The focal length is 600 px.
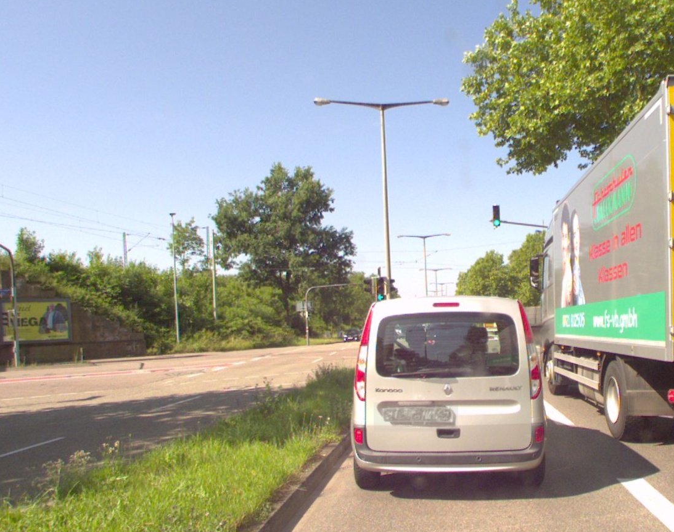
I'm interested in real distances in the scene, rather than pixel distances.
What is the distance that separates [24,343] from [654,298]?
42.5 meters

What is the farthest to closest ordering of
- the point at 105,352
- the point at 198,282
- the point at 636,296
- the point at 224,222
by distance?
1. the point at 224,222
2. the point at 198,282
3. the point at 105,352
4. the point at 636,296

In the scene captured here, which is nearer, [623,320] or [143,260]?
[623,320]

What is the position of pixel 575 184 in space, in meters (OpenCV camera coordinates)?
(3.85, -1.30, 9.22)

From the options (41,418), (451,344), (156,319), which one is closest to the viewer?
(451,344)

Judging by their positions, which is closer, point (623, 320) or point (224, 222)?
point (623, 320)

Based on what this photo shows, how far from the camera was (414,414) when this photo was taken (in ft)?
16.4

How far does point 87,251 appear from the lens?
50.2 meters

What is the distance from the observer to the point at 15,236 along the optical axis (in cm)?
4530

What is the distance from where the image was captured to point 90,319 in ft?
142

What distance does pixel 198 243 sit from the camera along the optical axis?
196 feet

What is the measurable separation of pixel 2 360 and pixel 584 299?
40834mm

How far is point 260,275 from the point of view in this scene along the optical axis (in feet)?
244

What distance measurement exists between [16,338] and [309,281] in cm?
3725

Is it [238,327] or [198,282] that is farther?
[198,282]

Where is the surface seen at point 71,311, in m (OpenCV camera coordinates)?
(-17.22, 3.08, 42.79)

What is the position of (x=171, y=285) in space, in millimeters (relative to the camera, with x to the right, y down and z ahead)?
(-13067, 1669, 51513)

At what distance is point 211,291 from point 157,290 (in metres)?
14.8

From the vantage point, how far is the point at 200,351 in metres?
46.1

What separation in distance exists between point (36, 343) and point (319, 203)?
131 feet

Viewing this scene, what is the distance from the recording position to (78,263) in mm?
49342

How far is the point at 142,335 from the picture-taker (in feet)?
146

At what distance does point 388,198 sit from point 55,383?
14506mm
